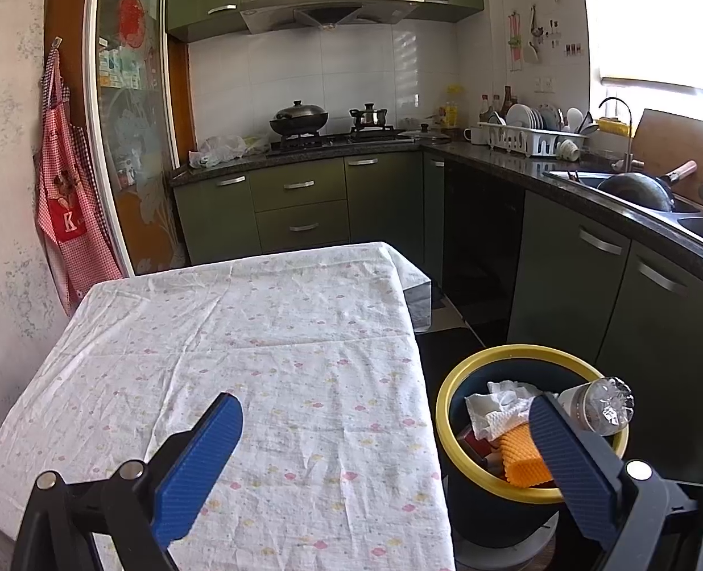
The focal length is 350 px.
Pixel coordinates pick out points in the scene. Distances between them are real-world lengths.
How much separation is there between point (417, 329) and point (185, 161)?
1719mm

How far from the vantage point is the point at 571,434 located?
0.073 metres

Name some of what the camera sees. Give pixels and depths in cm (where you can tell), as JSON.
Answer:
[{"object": "crumpled white tissue", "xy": [492, 410]}, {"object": "trash bin", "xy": [458, 381], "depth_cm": 40.2}, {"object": "clear plastic bottle", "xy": [599, 401]}]

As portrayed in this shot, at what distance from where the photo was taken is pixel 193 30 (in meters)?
1.424

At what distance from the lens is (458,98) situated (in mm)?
1975

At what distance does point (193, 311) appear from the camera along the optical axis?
51.3 centimetres

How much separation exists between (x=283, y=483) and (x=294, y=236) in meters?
1.591

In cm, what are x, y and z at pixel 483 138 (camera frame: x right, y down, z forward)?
(62.3, -72.3, 150.7)

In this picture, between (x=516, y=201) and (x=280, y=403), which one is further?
(x=516, y=201)

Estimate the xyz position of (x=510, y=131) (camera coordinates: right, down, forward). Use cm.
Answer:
(65.4, -66.0, 126.4)

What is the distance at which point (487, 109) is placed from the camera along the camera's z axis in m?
1.648

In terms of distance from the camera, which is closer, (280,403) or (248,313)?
(280,403)

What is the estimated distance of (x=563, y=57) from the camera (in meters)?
1.109

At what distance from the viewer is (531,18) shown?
1197mm

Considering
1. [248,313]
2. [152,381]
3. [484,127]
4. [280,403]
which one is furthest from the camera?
[484,127]

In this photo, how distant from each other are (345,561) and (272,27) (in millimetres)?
2325

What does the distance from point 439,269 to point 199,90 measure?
1.810m

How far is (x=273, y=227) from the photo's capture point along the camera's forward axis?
1733 mm
